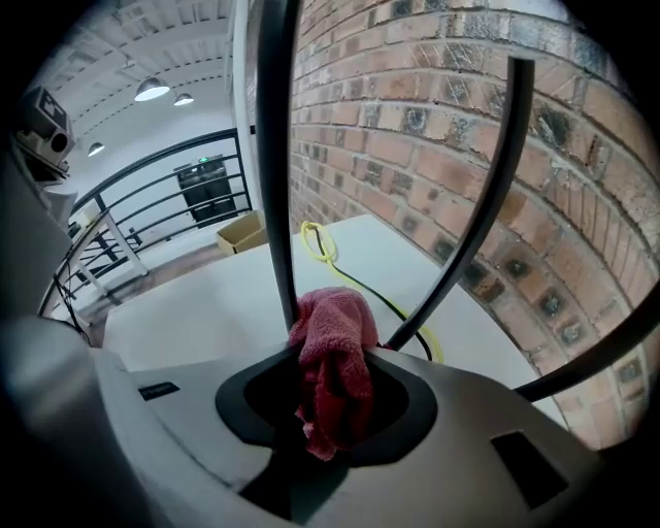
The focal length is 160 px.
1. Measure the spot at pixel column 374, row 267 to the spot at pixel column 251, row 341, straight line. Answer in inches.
about 8.1 inches
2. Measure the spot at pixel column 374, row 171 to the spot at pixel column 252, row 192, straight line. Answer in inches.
about 51.3 inches
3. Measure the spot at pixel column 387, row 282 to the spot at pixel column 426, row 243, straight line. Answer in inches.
about 4.9 inches
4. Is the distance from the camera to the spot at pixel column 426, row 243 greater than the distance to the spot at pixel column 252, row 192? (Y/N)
N
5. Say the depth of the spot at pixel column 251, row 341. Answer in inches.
about 6.3 inches
